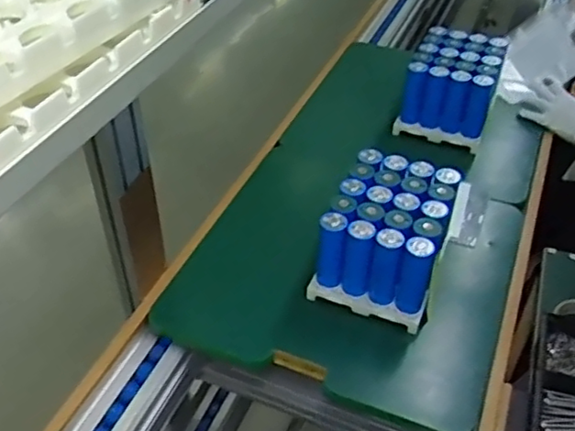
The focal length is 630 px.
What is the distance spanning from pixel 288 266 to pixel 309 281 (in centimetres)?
5.1

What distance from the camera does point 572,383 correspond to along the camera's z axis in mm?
850

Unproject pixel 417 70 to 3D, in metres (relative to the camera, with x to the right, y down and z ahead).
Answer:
(0.264, -0.295, 1.289)

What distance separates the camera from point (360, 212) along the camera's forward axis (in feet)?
3.04

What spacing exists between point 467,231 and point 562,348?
0.26m

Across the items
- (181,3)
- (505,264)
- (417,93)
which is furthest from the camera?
(417,93)

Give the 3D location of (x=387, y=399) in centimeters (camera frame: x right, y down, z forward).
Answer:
(13.5, 24.9, 85.9)

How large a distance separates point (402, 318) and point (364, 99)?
0.56 metres

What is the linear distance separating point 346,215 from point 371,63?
49.4 cm

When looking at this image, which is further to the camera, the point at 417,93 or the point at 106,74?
the point at 417,93

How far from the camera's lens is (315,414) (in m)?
1.02

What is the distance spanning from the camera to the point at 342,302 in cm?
98.1

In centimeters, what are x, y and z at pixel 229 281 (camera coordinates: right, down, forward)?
(-9.4, 10.7, 102.7)

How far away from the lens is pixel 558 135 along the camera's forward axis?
1318 mm

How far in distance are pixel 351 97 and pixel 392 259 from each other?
1.785 ft

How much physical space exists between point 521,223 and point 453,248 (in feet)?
0.50

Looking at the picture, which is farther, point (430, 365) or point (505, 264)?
point (505, 264)

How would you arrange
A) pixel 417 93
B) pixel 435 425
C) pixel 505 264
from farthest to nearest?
pixel 417 93, pixel 505 264, pixel 435 425

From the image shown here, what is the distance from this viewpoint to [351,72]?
1339mm

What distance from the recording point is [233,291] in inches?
39.74

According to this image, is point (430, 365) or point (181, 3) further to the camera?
point (430, 365)

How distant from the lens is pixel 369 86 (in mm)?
1327

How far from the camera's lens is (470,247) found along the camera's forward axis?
3.549 feet
